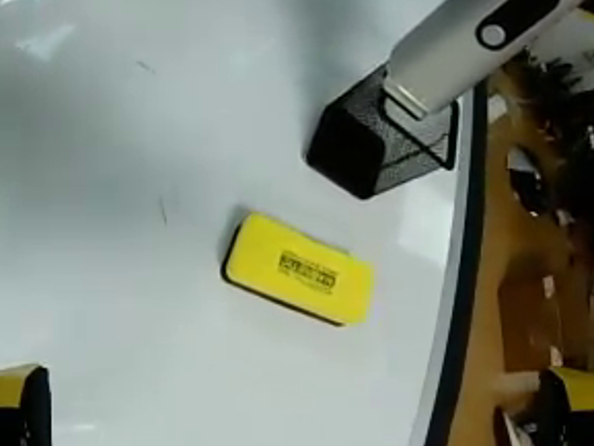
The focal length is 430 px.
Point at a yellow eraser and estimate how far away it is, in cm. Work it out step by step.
Pixel: (276, 262)
Opposite edges: (289, 304), (314, 241)
Size in pixels = √((314 - 289)² + (304 - 241)²) = 68 px
Real size ≈ 4.9 cm
Distance from the camera = focal length · real size / size in pixels = 430 · 4.9 / 68 = 31.0 cm
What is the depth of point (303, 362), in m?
0.304
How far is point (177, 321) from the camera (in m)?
0.276
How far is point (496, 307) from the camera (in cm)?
151.6
